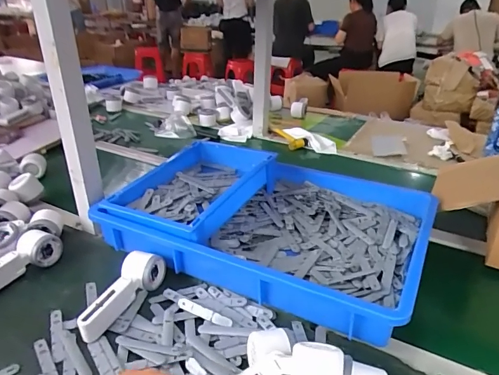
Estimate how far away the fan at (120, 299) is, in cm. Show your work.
Edges: (162, 257), (82, 338)
Actual size ~ 18.0 cm
Apparent size = sqrt((162 - 82)**2 + (338 - 257)**2) = 114 px
Focal length ~ 400 px
Depth = focal length * actual size / apparent size = 400 * 18.0 / 114 = 63.2 cm
